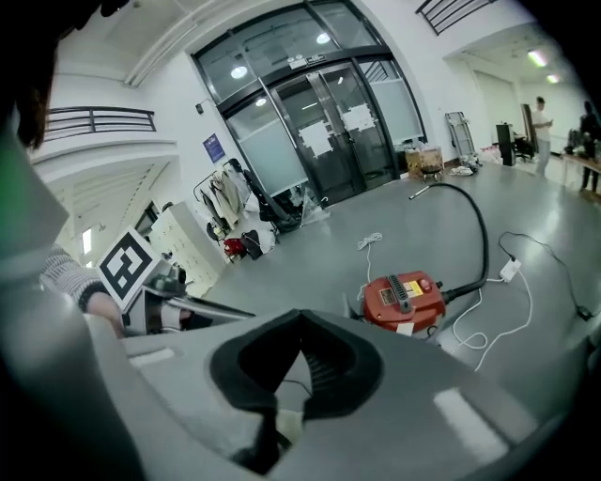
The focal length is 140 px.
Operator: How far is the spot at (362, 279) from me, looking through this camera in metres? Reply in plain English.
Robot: Looks like 1.00 meters.
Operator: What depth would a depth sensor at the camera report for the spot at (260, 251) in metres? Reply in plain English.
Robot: Depth: 2.24 meters.
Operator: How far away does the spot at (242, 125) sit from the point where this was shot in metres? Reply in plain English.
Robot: 2.08 meters or so.
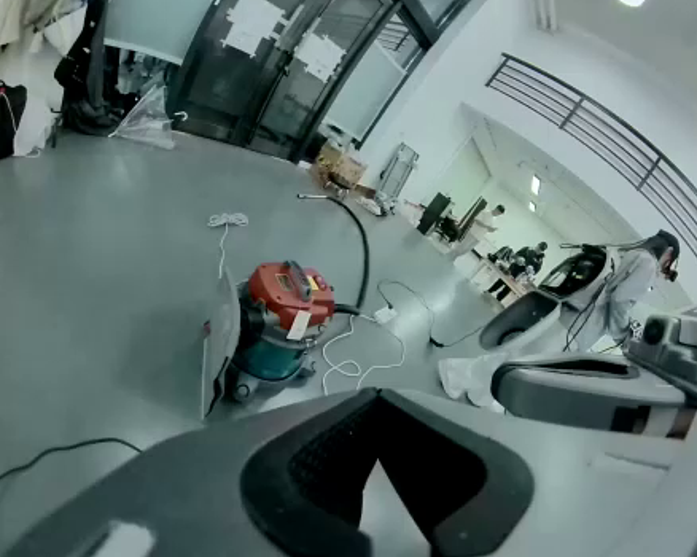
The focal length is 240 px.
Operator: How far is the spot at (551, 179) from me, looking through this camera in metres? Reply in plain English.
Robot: Looks like 3.77 meters.
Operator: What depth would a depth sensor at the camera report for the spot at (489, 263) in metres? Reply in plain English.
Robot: Depth: 3.63 meters.
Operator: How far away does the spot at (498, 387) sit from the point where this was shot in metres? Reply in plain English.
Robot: 0.11 meters or so.
